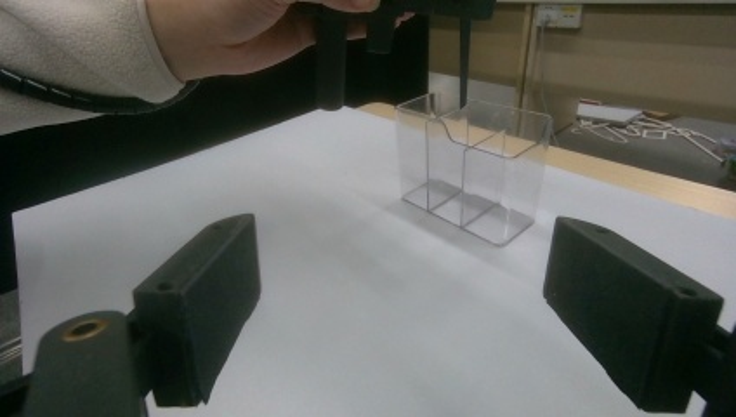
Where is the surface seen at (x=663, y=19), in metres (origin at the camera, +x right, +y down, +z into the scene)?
(0.933, -0.592, 1.179)

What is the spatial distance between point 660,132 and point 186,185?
217.9 cm

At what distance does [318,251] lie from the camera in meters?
0.346

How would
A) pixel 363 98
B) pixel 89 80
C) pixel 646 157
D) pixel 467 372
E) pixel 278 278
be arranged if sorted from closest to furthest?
1. pixel 467 372
2. pixel 89 80
3. pixel 278 278
4. pixel 363 98
5. pixel 646 157

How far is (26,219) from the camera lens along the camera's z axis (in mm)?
446

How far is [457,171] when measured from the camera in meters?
0.324

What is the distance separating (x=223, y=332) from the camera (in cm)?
7.5

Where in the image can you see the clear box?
(473,169)

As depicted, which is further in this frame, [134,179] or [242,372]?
[134,179]

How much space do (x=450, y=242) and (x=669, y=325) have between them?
0.903 feet

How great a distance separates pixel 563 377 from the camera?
0.731ft

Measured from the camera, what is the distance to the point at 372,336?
10.33 inches

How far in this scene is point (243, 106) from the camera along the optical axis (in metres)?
0.906

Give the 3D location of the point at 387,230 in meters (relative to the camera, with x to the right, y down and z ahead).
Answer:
(0.020, 0.021, 0.363)

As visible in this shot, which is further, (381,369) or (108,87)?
(108,87)

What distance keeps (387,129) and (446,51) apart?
1.415 metres

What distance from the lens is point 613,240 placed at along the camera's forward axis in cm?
8.3

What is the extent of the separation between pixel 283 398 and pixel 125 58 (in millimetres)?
243
